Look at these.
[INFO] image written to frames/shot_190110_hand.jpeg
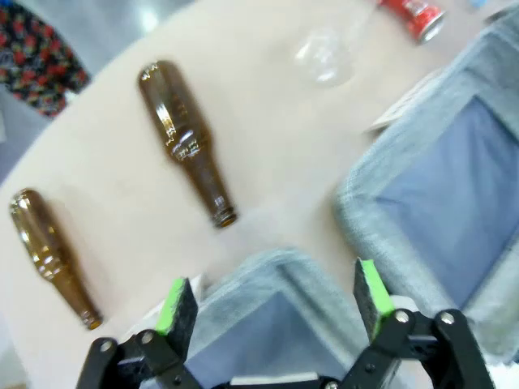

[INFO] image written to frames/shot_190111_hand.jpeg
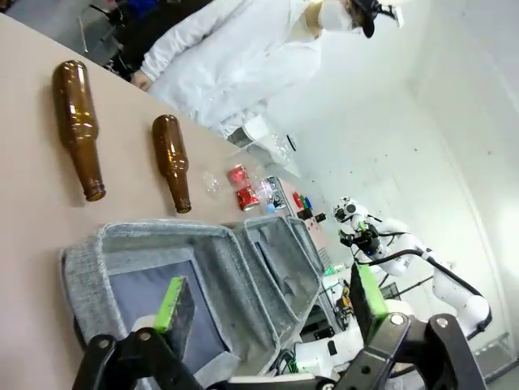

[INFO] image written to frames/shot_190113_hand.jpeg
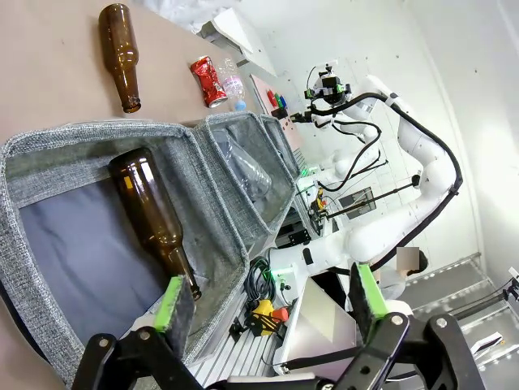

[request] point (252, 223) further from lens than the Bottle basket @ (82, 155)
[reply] Yes.
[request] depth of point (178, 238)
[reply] 0.336 m.
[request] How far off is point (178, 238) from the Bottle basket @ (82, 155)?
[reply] 0.146 m.
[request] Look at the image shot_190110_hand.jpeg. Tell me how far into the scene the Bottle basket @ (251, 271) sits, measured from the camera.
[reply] 0.236 m.
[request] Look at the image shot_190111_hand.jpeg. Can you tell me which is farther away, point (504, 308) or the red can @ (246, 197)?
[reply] Point (504, 308).
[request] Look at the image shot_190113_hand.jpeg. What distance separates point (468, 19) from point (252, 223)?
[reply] 2.396 m.
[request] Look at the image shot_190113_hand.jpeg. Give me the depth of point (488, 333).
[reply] 1.992 m.
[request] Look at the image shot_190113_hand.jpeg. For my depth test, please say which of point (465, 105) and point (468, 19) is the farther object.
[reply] Point (465, 105).
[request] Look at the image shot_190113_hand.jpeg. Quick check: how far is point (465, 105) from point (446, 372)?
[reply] 3.108 m.
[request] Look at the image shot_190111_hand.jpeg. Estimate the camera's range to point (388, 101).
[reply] 3.000 m.
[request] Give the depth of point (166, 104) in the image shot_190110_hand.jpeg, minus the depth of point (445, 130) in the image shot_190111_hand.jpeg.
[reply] -2.372 m.
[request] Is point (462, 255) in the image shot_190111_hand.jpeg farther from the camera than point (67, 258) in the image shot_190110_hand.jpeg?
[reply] Yes.
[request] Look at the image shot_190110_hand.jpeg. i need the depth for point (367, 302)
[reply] 0.112 m.
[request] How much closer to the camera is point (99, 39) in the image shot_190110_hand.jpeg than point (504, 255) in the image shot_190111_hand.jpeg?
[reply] 1.162 m.
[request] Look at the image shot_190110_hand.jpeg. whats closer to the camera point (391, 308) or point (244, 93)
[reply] Point (391, 308).
